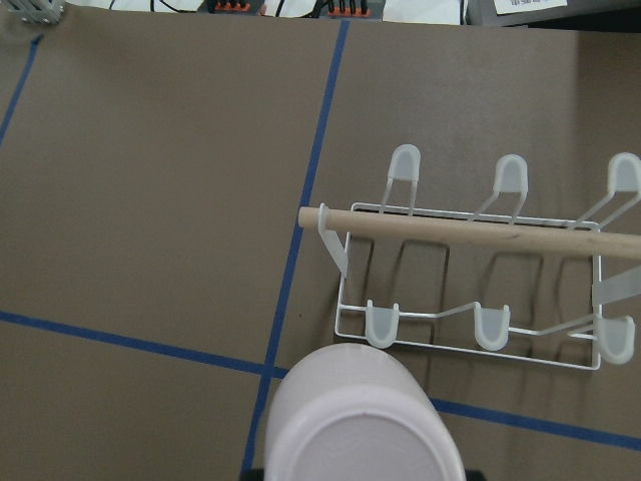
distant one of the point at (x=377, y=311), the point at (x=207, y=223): the point at (x=207, y=223)
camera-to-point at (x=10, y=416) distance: 470 mm
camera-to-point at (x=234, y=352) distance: 453 mm
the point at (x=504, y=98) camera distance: 481 mm
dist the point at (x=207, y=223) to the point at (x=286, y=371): 176 mm
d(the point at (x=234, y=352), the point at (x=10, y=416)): 244 mm
